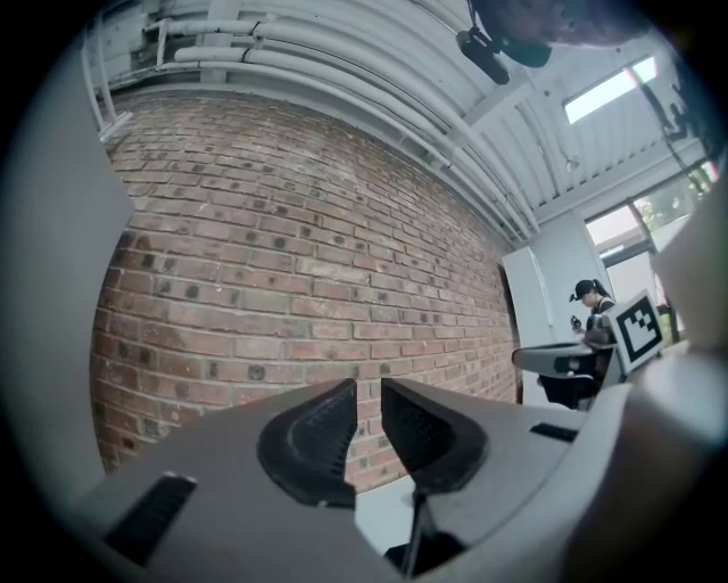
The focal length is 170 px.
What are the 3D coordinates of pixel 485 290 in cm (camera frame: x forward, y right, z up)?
(103.4, 81.6, 0.8)

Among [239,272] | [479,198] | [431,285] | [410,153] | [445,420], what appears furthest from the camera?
[479,198]

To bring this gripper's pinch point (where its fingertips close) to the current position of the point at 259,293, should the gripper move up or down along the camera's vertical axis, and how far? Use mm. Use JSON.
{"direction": "up", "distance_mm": 51}

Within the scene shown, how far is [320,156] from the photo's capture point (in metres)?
0.64

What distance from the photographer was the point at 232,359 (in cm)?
32.5

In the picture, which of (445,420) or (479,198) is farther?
(479,198)

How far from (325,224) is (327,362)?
43.7 centimetres

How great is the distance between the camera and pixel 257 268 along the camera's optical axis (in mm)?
410

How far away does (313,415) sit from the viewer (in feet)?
0.21

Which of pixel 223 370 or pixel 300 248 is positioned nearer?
pixel 223 370

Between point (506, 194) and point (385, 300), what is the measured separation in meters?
1.88

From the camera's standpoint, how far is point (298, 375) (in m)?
0.39

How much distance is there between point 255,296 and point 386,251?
48.0 cm

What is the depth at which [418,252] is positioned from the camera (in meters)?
0.76

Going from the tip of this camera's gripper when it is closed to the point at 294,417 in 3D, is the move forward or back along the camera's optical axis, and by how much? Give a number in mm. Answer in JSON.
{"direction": "back", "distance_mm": 53}

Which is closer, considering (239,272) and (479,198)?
(239,272)

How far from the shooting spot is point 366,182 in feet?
2.39

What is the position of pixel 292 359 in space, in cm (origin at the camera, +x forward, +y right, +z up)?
(39.5, -18.4, -16.9)

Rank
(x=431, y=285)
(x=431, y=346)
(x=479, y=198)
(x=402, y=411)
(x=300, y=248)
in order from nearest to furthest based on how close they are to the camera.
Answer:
(x=402, y=411) → (x=300, y=248) → (x=431, y=346) → (x=431, y=285) → (x=479, y=198)

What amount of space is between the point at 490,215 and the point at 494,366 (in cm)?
181.3

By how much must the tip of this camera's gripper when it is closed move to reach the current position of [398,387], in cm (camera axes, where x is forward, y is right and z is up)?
(-1.3, 1.2, -0.6)

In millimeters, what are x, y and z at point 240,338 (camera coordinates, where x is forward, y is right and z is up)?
(347, -299, -111)

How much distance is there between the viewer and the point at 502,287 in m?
1.26

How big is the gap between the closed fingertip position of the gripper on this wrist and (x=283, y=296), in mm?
392

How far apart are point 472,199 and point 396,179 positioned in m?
1.23

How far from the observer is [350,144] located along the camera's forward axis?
0.78m

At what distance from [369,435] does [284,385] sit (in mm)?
294
